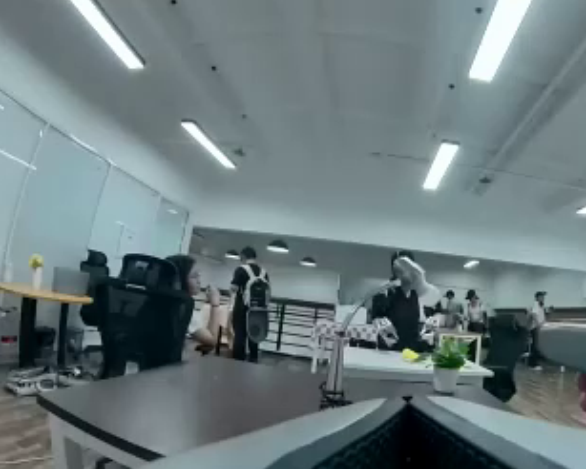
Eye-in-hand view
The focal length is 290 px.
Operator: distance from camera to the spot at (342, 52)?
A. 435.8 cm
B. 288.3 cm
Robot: B
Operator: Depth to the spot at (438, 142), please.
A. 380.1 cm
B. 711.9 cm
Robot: A
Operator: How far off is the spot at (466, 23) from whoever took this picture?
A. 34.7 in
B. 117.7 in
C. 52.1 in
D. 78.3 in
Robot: D
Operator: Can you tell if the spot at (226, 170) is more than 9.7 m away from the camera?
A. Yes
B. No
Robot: B
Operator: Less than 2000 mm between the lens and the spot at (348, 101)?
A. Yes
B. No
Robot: B
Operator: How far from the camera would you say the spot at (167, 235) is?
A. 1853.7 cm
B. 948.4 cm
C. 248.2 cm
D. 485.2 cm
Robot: D
